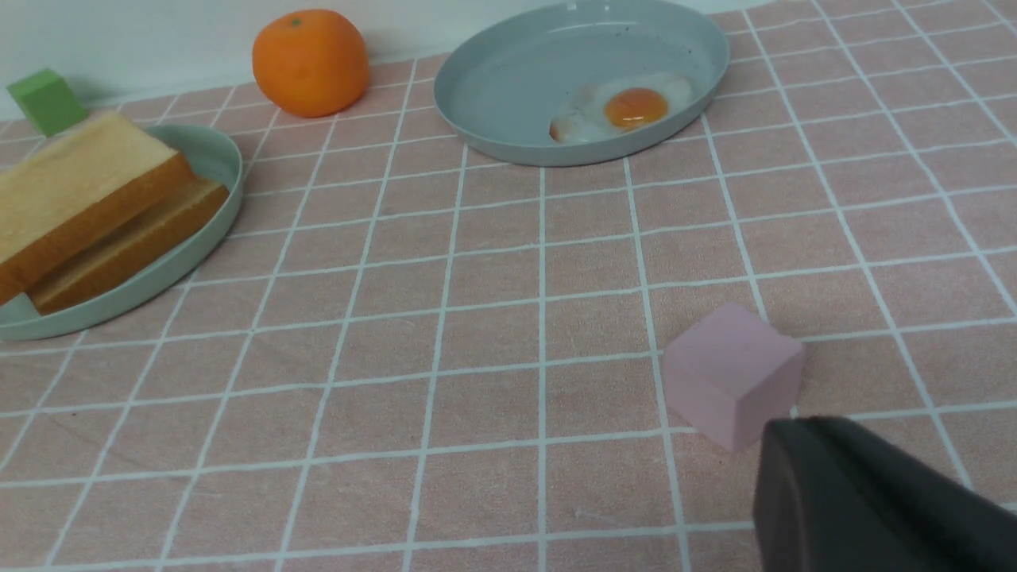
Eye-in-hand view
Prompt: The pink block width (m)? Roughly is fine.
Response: 0.05

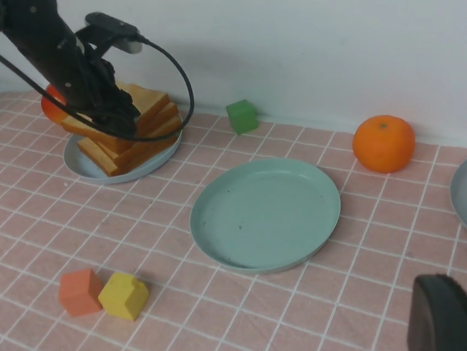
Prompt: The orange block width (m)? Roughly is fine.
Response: 0.05

